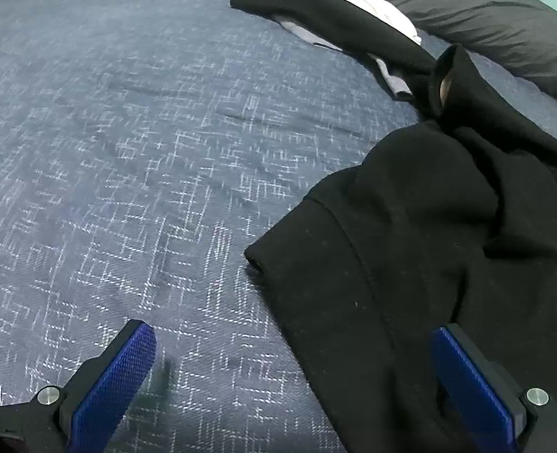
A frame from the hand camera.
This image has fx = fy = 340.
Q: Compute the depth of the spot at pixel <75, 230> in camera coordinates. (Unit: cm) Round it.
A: approx. 16 cm
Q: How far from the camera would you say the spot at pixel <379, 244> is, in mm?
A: approx. 168 mm
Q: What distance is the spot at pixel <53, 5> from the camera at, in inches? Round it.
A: approx. 15 in
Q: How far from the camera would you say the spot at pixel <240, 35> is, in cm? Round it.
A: approx. 38 cm
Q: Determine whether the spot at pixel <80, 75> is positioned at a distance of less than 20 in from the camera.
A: yes
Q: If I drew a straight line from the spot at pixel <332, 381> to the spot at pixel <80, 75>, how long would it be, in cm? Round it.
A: approx. 32 cm
